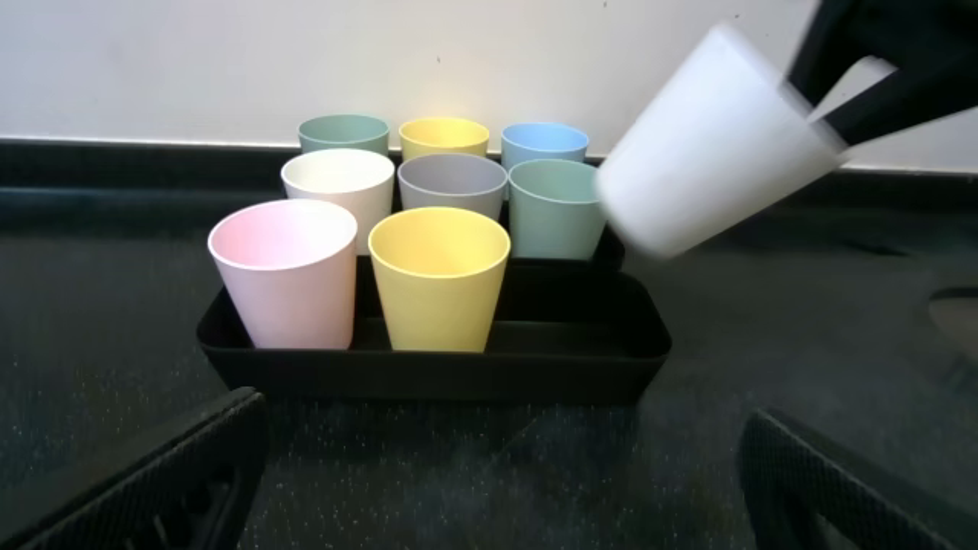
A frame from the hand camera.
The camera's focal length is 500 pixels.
estimated width of the pink cup @ (286, 272) ... 7 cm
more distant: the white cup @ (715, 138) or the green cup @ (555, 207) ... the green cup
